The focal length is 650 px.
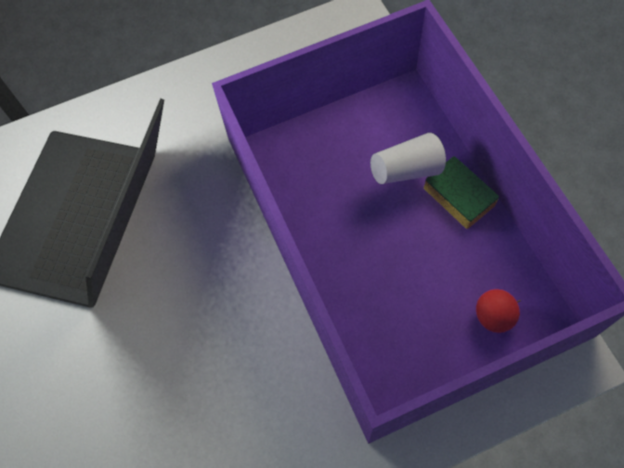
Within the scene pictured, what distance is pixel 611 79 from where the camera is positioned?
2.307 meters

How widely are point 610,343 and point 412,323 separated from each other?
1140mm

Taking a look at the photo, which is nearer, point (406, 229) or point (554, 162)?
point (406, 229)

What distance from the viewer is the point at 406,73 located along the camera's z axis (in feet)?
4.136

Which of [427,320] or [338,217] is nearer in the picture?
[427,320]

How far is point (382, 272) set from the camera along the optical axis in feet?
3.594

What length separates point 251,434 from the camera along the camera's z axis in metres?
1.000

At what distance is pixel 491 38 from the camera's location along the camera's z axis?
7.892ft

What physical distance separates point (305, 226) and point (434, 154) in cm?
25.1

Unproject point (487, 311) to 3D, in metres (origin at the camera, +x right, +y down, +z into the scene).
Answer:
(0.269, 0.119, 0.999)

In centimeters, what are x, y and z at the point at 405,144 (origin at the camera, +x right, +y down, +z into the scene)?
(15.4, -14.8, 107.7)

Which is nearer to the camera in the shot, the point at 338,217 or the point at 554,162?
the point at 338,217

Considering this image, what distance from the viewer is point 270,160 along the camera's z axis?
47.05 inches

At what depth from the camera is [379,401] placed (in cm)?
100.8

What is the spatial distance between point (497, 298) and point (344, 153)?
384mm

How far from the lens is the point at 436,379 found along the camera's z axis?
1.019m

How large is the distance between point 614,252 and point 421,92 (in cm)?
113.5
